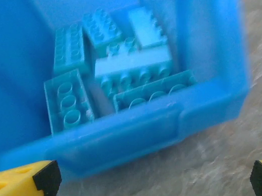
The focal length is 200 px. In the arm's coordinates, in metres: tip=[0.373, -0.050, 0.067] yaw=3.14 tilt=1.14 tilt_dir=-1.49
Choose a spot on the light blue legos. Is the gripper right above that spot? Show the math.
Light blue legos: pixel (117, 63)
Where the gripper would land: (168, 193)
Offset right in the image ≈ -0.033 m
Offset up in the image ≈ 0.094 m
Image right, in the arm's axes = (cos(yaw), sin(yaw)) = (cos(3.14), sin(3.14)) = (-1.000, 0.002)
Image up, in the arm's axes = (-sin(yaw), cos(yaw)) = (-0.002, -1.000)
Move = offset right × image right + offset up × image up = -0.033 × (-1.000, 0.002) + 0.094 × (-0.002, -1.000) = (0.033, -0.094) m
Goal = tip + move = (0.373, -0.050) + (0.033, -0.094) = (0.406, -0.144) m
Length of the move = √(0.033² + (-0.094)²) = 0.100 m
Lined up (within 0.02 m)? 0.100 ≥ 0.02, so no
